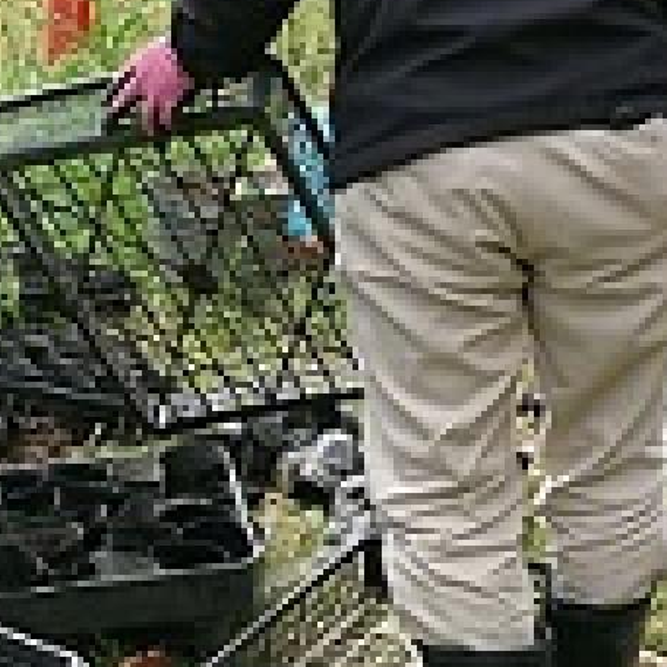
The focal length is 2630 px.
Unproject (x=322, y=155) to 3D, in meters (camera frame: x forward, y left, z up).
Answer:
(4.79, 0.02, 0.32)

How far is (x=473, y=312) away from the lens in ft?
11.9

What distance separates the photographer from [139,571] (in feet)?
14.6

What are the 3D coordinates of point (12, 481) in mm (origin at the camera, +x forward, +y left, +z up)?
(4875, 595, -275)

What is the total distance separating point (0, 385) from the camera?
18.5 ft

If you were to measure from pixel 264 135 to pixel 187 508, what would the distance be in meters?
0.68

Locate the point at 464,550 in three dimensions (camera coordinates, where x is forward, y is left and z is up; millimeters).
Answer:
(3710, -184, -306)

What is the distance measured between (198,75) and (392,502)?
683 mm

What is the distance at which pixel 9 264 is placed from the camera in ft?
21.6

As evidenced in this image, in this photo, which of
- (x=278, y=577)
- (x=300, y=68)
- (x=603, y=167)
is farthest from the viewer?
(x=300, y=68)

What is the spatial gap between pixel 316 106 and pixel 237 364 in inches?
91.5

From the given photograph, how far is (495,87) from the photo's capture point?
3527mm

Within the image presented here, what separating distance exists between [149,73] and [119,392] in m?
1.67

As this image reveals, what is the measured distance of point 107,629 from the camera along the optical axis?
4.42 meters

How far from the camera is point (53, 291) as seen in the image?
19.0 feet

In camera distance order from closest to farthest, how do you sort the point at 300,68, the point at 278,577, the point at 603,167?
the point at 603,167
the point at 278,577
the point at 300,68

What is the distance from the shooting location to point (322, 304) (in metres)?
6.14

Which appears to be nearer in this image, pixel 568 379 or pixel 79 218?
pixel 568 379

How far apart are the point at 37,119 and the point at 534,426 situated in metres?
1.38

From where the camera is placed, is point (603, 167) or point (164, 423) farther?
point (164, 423)

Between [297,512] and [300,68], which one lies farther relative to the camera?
[300,68]

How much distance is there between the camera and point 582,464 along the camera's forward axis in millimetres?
3840

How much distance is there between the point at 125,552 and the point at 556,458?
1.00 meters
